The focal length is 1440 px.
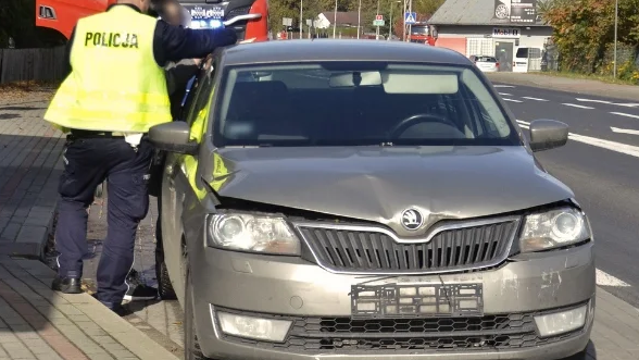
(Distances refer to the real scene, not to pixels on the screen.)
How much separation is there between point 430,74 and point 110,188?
1.91 m

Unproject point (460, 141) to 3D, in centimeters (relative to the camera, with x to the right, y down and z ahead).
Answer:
(69, -19, 711)

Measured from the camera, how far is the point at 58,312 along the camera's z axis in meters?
7.28

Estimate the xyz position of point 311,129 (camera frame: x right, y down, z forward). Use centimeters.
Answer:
(-4, -25, 712)

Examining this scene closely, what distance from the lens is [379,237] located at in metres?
5.97

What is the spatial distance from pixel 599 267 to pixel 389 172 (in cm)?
443

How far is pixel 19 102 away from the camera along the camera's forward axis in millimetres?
30607

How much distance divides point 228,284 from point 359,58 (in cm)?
197

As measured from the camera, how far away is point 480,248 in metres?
6.07

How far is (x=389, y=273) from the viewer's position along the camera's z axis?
5935mm

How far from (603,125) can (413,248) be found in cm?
2090

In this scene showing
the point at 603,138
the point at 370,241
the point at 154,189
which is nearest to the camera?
the point at 370,241

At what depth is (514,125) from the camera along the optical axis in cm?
744

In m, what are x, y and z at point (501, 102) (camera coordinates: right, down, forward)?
(0.97, -0.41, 7.64)

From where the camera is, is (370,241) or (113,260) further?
(113,260)

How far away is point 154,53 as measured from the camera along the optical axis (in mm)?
7874

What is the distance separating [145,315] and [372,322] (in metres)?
2.53

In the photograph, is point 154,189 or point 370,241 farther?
point 154,189

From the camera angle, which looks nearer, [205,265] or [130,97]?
[205,265]

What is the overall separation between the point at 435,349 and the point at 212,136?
5.62ft

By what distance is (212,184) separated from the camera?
647 centimetres

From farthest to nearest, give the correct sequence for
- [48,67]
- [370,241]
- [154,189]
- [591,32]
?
[591,32] → [48,67] → [154,189] → [370,241]

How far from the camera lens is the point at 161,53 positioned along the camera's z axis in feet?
25.8
